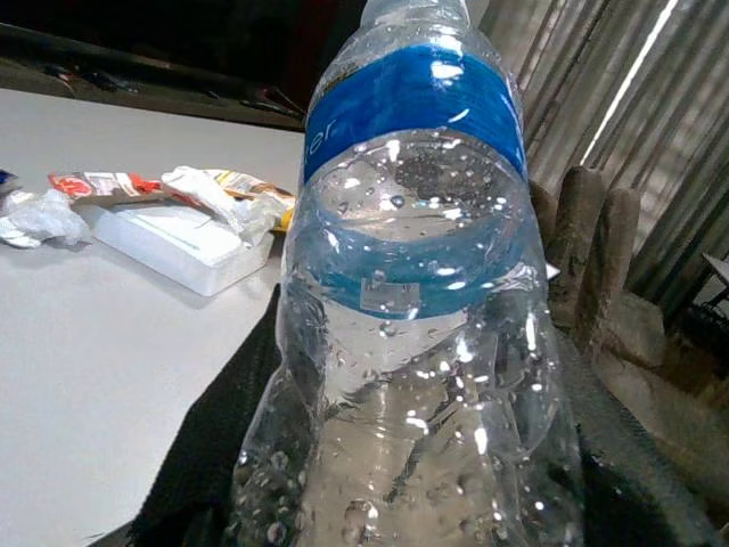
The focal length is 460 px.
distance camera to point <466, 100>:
8.2 cm
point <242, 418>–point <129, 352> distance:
27.2 cm
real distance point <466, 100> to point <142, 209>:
39.9 cm
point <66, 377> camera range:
26.3 cm
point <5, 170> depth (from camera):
45.6 cm
